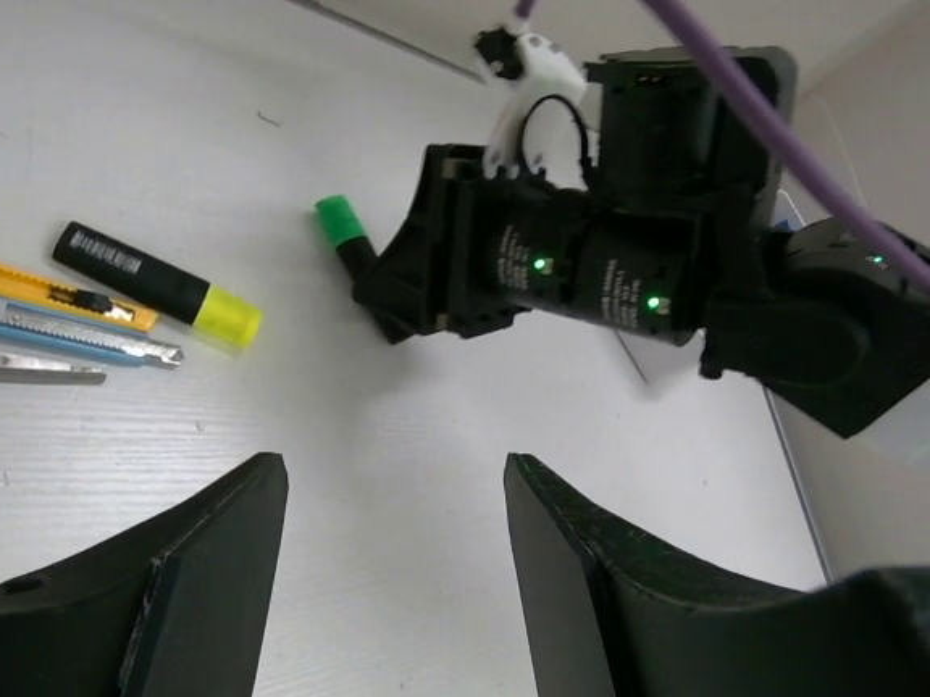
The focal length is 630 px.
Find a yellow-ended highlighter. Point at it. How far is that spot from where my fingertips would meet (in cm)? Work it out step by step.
Where the fingertips would meet: pixel (393, 465), depth ≈ 14.9 cm
Yellow-ended highlighter: pixel (99, 257), depth ≈ 31.1 cm
Forward = object depth − fingertip depth = 31.1 − 14.9 = 16.2 cm
Right of the fingertips ≈ -15.2 cm
Down from the fingertips ≈ -8.5 cm
Distance = √(forward² + right² + down²) = √(16.2² + (-15.2)² + (-8.5)²) = 23.8 cm
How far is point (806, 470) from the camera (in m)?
0.74
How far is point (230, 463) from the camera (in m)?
0.33
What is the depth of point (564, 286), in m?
0.30
